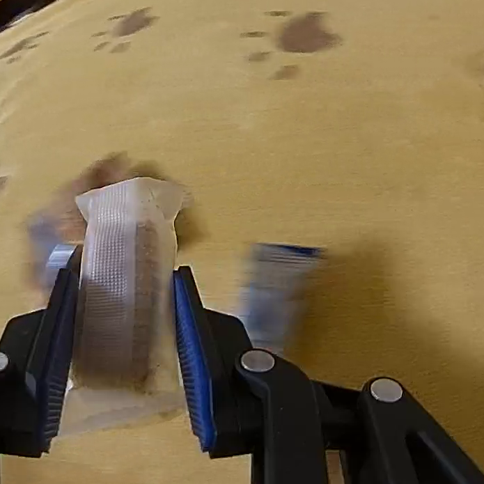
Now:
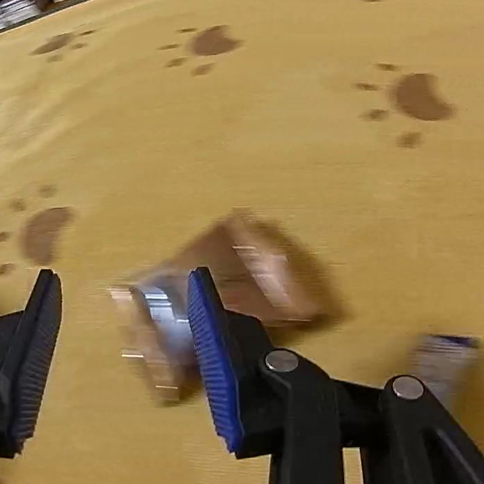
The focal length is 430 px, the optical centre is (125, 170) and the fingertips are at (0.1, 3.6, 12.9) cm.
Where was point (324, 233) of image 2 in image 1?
[191, 165]
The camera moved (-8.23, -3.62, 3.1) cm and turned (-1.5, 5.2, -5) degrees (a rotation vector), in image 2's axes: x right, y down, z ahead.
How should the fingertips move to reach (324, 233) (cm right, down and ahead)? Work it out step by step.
In image 1: (191, 165)
Lens distortion: too large to triangulate
Estimated depth: about 19.1 cm
Right of the camera: about 9.7 cm
Down from the camera: about 3.1 cm
From the fingertips = (right, down, depth) - fingertips = (9.7, 3.1, 19.1) - (0.1, 3.6, 12.9) = (9.6, -0.5, 6.2) cm
Between the fingers? no
